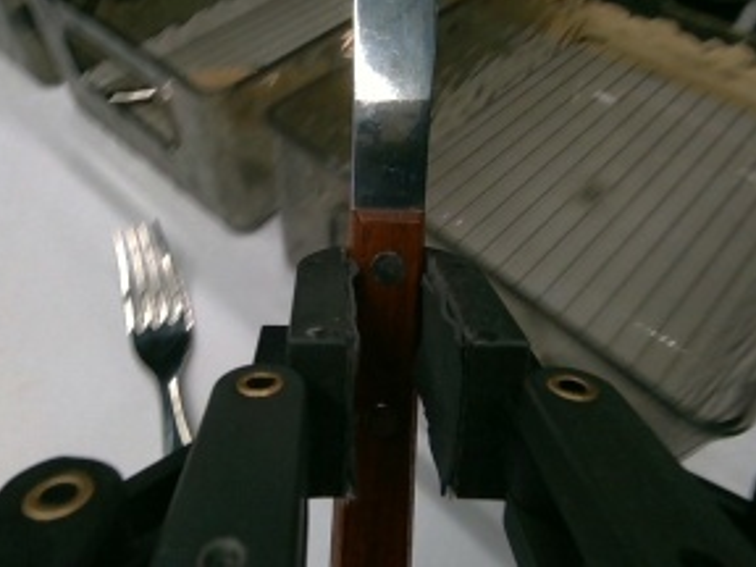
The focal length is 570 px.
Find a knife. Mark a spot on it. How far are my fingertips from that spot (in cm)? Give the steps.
Where the fingertips would meet: at (370, 285), depth ≈ 11.2 cm
Knife: at (384, 200), depth ≈ 8.7 cm
Forward = object depth − fingertip depth = 8.7 − 11.2 = -2.5 cm
Right of the fingertips ≈ 0.0 cm
Down from the fingertips ≈ -1.4 cm
Distance = √(forward² + right² + down²) = √((-2.5)² + 0.0² + (-1.4)²) = 2.9 cm
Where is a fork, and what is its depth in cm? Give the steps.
Location: (153, 292)
Edges: (135, 344), (193, 326)
Span in the image = √((193 − 135)² + (344 − 326)²) = 61 px
Physical span ≈ 2.3 cm
Depth = focal length × physical span ÷ span in the image = 570 × 2.3 ÷ 61 = 21.5 cm
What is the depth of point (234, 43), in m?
0.356
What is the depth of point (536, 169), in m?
0.273
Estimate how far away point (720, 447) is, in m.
0.189
